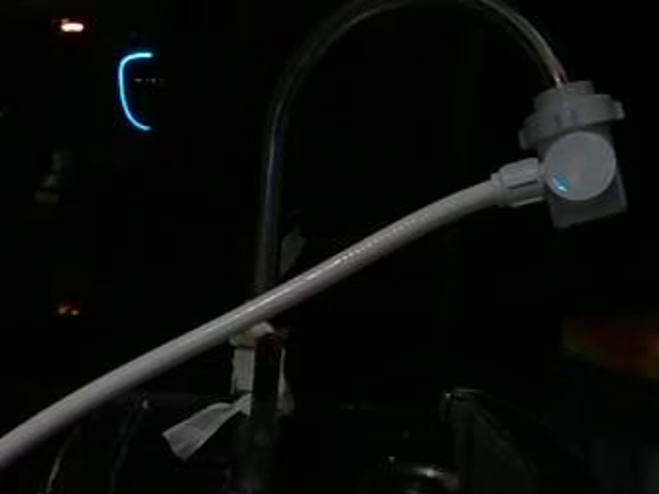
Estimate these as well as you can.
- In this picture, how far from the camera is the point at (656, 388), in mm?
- 467 mm
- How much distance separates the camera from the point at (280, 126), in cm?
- 45.3 cm
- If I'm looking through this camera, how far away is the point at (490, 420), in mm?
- 95 mm
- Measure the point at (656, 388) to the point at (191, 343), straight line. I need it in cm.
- 27.1 cm
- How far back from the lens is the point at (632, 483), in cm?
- 47.9 cm
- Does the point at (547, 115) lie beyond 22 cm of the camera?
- Yes
